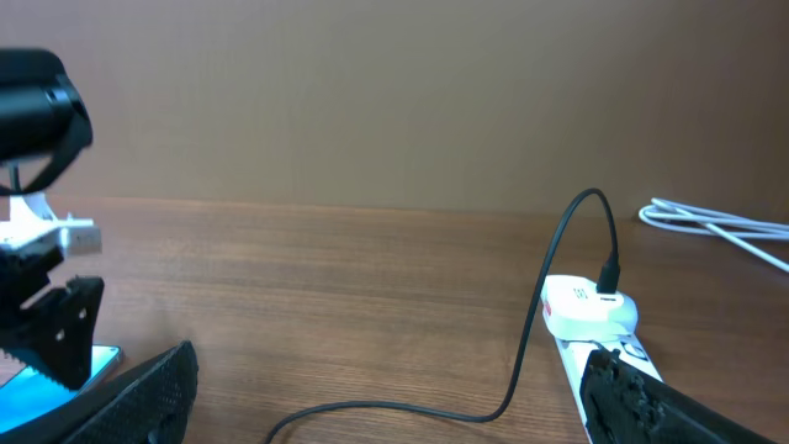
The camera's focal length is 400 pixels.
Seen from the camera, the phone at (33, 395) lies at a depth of 30.8 centimeters.
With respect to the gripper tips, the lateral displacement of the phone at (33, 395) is 27.7 centimeters left.
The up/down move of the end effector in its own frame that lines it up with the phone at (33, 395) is 17.9 centimeters down.
